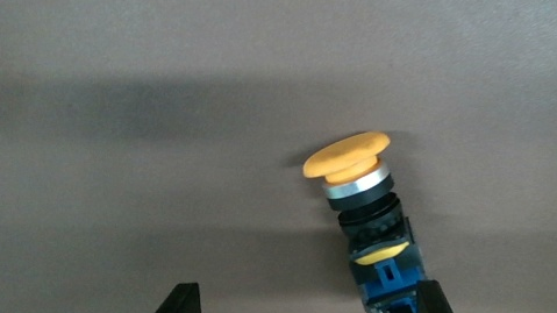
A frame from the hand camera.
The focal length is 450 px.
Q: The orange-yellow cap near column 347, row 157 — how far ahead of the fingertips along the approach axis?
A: ~3 cm
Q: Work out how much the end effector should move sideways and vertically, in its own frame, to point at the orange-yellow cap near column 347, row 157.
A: Right by 2 cm, then up by 5 cm
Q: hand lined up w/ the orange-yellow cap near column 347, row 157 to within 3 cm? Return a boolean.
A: False
